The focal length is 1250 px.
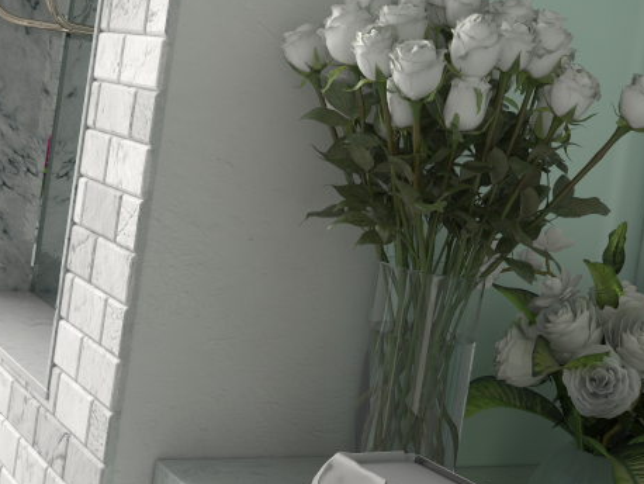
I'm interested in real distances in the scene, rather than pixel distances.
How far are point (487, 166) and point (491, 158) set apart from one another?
0.02 metres

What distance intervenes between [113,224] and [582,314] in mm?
599

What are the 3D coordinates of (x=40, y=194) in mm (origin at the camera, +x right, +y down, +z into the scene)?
(-547, -92, 2417)

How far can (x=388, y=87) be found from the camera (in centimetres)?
135

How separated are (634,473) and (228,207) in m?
0.59

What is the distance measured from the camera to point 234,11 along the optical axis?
1542mm

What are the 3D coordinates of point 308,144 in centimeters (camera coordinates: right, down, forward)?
(-2, -13, 163)

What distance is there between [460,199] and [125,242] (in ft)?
1.43

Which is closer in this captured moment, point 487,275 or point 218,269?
point 487,275

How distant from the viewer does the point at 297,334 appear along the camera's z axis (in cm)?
167

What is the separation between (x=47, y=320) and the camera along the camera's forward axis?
7.26 feet

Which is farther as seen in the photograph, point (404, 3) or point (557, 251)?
point (557, 251)

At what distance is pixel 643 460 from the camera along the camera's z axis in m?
1.47

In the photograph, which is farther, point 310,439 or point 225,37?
point 310,439

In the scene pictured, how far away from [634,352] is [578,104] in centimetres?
33

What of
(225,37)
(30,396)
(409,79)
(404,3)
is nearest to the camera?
(409,79)

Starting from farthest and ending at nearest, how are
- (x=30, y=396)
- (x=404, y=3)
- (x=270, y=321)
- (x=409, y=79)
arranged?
(x=30, y=396), (x=270, y=321), (x=404, y=3), (x=409, y=79)

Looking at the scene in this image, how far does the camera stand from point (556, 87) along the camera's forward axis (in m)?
1.34

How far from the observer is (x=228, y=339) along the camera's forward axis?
162 centimetres

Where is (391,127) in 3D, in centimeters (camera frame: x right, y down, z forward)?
(8, -13, 136)

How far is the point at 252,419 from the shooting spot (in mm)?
1660

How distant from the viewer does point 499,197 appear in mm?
1483

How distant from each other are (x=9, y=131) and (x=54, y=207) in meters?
0.17
